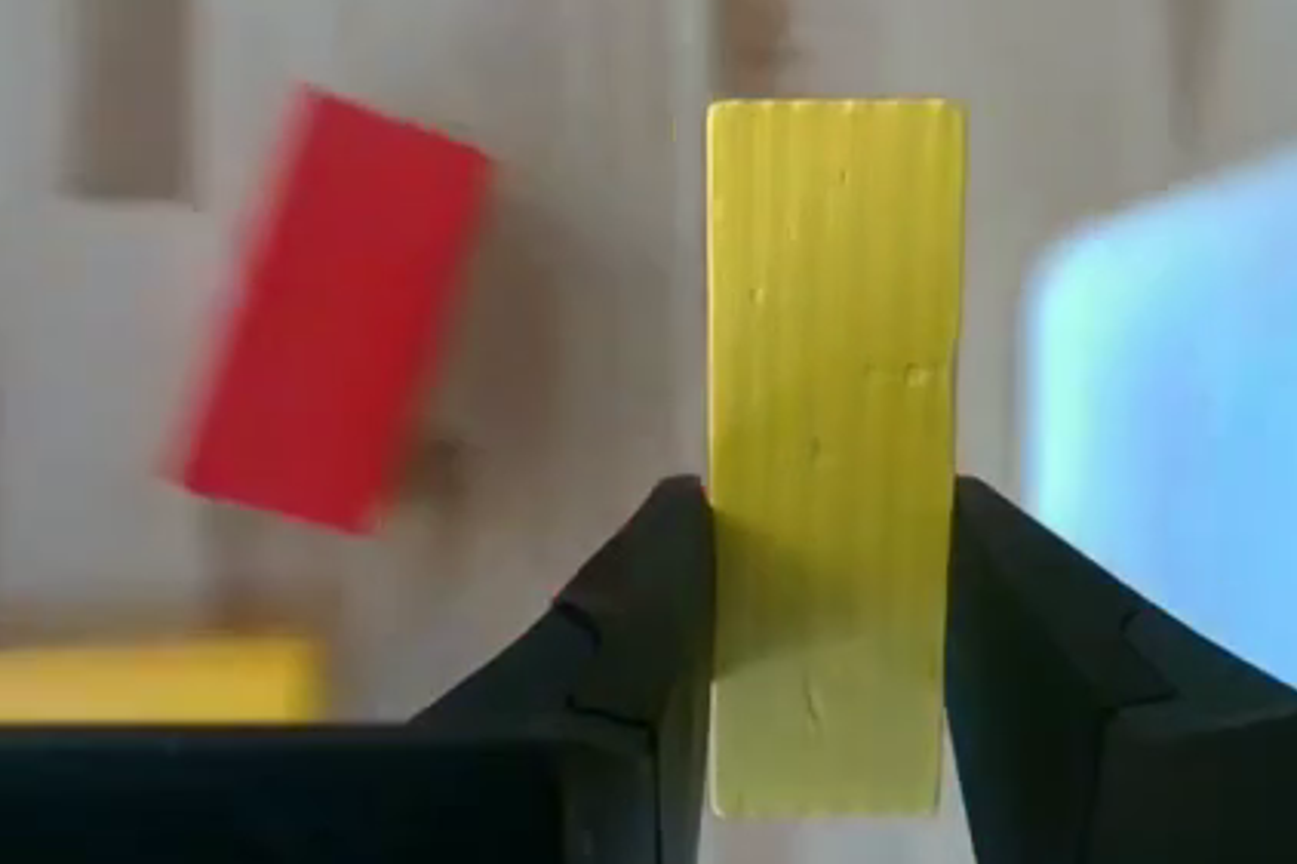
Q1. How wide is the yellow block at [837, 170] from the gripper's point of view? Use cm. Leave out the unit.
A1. 2.2

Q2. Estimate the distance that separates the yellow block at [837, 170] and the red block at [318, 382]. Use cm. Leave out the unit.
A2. 9.2

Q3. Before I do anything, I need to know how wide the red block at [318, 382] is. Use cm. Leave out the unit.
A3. 2.9

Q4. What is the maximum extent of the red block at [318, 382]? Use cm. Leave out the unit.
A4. 6.0

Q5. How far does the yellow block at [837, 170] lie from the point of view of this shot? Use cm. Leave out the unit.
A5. 8.9

